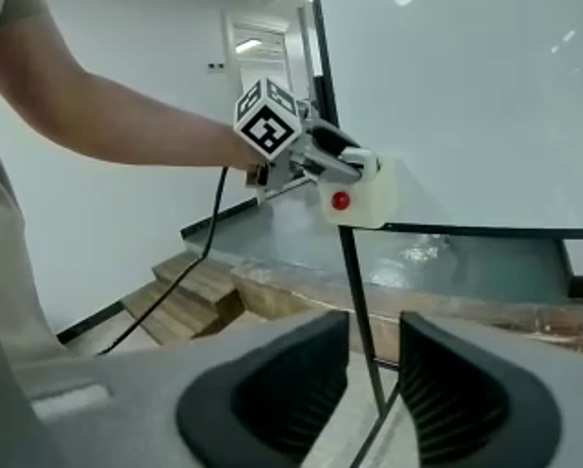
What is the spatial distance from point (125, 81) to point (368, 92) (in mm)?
2346

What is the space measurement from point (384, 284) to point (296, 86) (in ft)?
8.84

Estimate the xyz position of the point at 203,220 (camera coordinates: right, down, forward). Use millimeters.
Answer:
(-829, -114, 2679)

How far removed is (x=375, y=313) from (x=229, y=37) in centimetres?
294.2

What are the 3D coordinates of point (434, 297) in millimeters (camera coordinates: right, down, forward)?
(571, 283, 1047)

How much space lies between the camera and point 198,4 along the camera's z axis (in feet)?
7.23

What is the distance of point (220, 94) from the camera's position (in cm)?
260.5

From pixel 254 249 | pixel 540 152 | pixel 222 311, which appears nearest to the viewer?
pixel 540 152

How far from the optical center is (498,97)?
0.966 ft

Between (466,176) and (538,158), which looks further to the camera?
(466,176)

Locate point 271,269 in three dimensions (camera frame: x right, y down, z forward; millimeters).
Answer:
(-118, 206, 1662)

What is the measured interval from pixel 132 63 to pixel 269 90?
7.901ft

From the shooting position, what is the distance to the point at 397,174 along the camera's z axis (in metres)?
0.47

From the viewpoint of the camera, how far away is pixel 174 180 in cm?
242.0

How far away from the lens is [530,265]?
0.95 m

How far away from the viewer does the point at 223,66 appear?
2574mm

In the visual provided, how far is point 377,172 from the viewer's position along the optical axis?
16.18 inches

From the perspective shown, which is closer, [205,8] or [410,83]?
[410,83]

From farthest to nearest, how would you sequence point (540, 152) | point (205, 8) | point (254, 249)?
1. point (205, 8)
2. point (254, 249)
3. point (540, 152)

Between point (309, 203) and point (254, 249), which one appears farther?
point (309, 203)

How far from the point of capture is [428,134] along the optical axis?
0.40 m

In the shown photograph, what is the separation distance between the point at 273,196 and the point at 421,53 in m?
3.00

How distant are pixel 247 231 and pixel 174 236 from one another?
2.193 feet
